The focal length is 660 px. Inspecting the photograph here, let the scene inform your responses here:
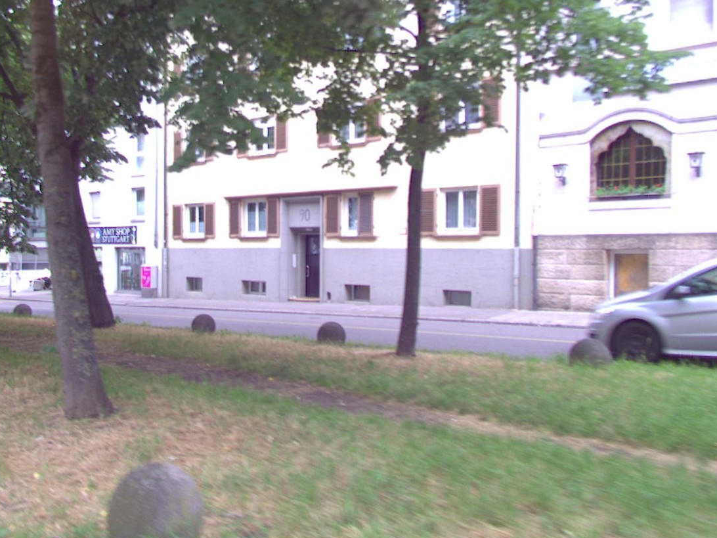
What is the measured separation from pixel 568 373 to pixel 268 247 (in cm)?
1781

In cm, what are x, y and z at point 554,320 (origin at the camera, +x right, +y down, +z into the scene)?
(462, 118, 1622)

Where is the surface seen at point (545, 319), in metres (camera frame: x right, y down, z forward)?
(4.41, 1.17, 16.24)

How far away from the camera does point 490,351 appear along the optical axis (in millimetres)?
10946

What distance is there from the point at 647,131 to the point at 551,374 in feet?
38.0

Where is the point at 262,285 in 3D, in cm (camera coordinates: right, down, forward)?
(-372, 60, 2487)

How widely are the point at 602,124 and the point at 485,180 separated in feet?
11.0

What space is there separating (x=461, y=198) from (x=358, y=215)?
3.58 meters

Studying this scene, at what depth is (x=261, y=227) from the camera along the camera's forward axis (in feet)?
80.7

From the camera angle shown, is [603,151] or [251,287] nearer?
[603,151]

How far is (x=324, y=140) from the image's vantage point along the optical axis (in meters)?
22.4

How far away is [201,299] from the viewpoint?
85.9ft

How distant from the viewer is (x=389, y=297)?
69.1 feet

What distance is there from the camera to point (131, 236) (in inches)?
1135

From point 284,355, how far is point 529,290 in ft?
37.7

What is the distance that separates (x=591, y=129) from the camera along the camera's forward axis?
688 inches

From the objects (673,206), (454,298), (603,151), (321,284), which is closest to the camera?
(673,206)

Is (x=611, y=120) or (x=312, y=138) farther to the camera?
(x=312, y=138)

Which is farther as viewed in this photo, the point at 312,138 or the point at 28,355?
the point at 312,138

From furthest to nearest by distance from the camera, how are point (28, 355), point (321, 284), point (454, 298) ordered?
point (321, 284) > point (454, 298) > point (28, 355)

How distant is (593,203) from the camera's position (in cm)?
1754

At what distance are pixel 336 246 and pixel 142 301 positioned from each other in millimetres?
10010

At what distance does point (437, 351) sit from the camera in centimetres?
1045
